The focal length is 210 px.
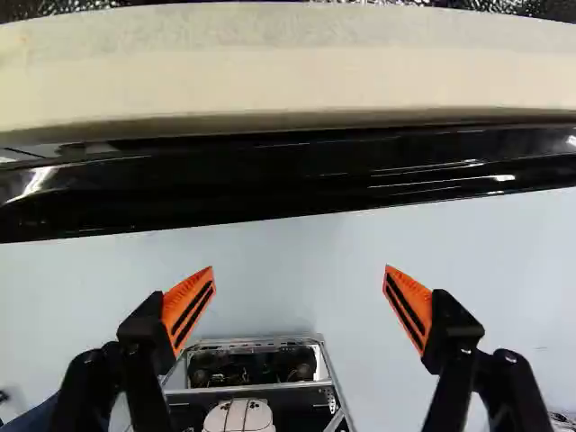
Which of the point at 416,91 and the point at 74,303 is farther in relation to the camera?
the point at 74,303

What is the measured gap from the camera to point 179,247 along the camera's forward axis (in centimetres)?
88.0

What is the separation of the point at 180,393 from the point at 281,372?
361 millimetres

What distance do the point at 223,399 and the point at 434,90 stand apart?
0.777 meters

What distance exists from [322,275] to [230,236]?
16.74 inches

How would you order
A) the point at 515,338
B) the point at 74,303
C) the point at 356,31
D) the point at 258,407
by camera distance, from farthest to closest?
the point at 515,338
the point at 74,303
the point at 258,407
the point at 356,31

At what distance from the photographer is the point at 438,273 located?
38.33 inches

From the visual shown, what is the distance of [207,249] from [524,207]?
4.774ft

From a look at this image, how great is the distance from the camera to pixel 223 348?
84.1cm

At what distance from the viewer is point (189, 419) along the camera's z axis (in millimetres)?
553

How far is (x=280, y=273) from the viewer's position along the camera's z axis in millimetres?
920

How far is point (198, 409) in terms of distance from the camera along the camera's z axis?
569 mm

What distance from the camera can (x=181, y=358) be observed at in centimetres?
80.4

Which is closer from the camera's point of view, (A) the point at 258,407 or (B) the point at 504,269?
(A) the point at 258,407

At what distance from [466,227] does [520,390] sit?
1.116 m

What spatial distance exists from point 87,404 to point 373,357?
112.1 cm

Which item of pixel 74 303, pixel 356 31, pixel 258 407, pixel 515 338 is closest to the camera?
pixel 356 31

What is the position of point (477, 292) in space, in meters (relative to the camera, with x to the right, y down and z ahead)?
(0.842, 0.314, 0.993)

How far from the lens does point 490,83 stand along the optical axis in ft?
0.361

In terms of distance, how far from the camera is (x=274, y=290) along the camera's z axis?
0.921 metres

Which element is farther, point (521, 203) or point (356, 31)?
point (521, 203)

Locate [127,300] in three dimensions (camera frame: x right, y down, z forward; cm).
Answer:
(-69.8, 30.6, 87.4)

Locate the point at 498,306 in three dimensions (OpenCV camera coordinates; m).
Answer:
(0.955, 0.384, 1.004)
